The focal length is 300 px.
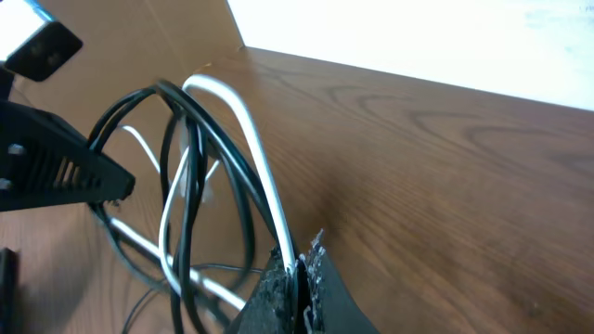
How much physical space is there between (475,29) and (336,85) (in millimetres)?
267

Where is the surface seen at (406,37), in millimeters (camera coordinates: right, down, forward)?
(200, -228, 535)

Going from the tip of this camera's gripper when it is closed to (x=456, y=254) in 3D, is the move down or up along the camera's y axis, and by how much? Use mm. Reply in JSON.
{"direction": "down", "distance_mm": 57}

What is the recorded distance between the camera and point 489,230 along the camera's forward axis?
12.38 inches

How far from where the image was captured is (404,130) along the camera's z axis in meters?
0.470

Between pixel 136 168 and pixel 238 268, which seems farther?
pixel 136 168

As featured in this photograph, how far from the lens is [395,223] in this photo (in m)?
0.355

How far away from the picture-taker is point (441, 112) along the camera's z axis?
1.559 ft

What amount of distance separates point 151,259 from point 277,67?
1.875ft

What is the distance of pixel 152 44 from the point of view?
857 mm

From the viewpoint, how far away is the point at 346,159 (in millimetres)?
461

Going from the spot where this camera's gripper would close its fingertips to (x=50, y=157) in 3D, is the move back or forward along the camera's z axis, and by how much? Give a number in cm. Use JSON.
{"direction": "forward", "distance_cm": 8.8}

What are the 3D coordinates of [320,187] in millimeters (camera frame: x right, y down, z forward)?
(38, 32, 433)

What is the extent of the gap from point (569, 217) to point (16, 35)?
477mm

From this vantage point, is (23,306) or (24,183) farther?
(23,306)

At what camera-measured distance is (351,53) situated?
66.2cm

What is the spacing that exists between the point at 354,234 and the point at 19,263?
1.861 feet

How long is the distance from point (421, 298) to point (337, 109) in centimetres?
37.1

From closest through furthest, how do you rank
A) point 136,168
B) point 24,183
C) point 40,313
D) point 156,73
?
1. point 24,183
2. point 40,313
3. point 136,168
4. point 156,73

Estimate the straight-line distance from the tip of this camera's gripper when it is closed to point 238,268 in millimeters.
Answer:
301

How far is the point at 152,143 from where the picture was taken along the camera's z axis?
68.9 cm

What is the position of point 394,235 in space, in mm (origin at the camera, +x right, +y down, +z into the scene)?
(115, 80, 343)

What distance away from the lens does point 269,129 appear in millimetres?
589

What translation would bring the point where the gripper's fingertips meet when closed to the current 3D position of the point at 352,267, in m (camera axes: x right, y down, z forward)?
(0.064, 0.077, 0.234)

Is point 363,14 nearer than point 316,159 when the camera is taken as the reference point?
No

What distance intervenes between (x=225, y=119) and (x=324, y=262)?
1.960ft

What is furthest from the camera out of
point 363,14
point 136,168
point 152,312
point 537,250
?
point 136,168
